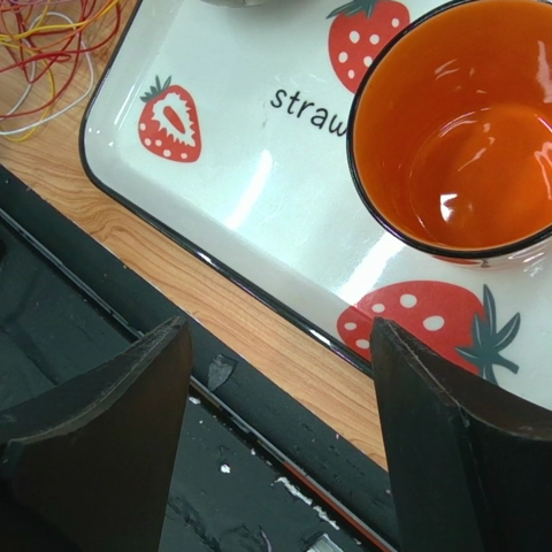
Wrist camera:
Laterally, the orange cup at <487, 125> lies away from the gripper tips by 98 millimeters right.
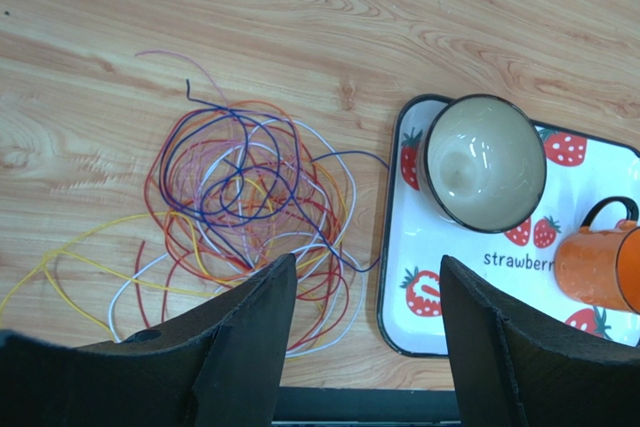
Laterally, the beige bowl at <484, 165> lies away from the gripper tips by 118 millimeters right.
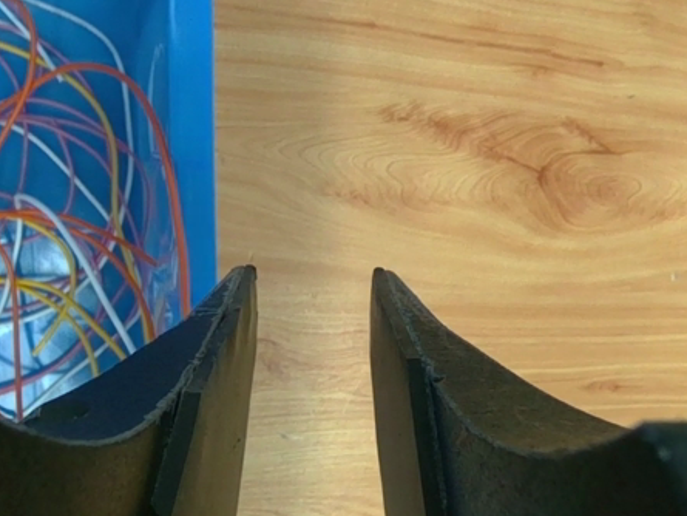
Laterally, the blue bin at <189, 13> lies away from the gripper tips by 31 millimeters left.
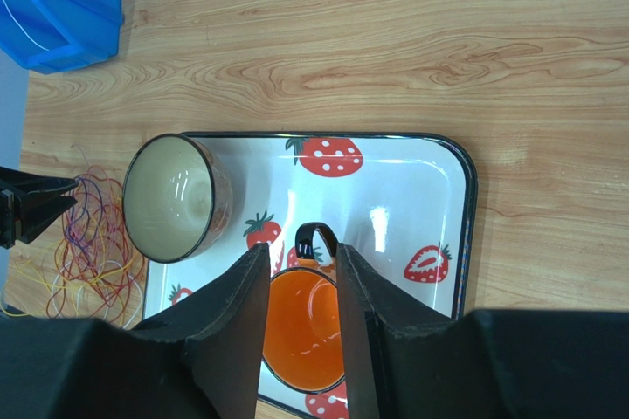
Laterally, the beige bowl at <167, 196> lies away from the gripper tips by 153 millimeters left.
